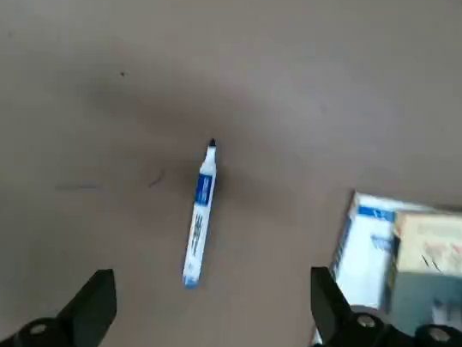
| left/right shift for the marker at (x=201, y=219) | Left by 22 millimetres. |
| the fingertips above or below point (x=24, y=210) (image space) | Below. |
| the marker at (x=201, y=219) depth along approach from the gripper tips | 138 millimetres. |
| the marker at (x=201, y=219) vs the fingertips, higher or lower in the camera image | Higher. |
